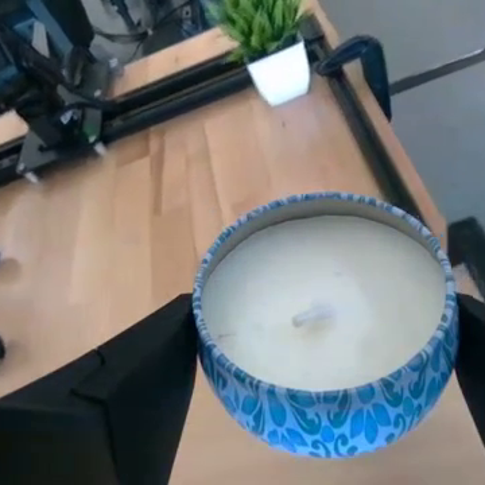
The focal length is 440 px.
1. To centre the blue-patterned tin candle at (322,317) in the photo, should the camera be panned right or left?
Right
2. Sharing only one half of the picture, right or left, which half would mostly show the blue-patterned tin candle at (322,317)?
Right
